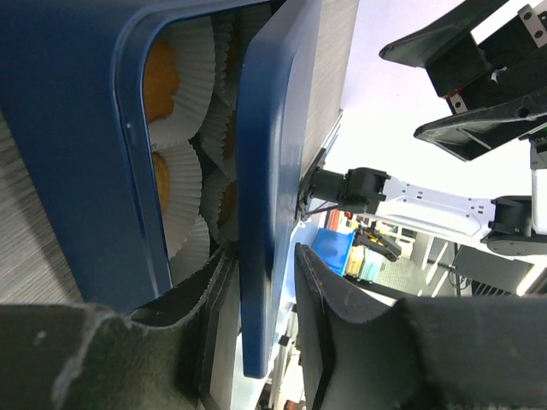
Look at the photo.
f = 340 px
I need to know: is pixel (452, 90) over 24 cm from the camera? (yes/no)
Yes

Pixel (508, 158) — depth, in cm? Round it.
The camera is 82 cm from pixel (508, 158).

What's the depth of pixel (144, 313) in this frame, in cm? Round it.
That's 7 cm.

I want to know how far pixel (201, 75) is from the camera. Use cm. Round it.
19 cm, roughly.

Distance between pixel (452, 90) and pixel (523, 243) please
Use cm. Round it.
36 cm or so.

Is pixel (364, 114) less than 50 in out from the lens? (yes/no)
Yes

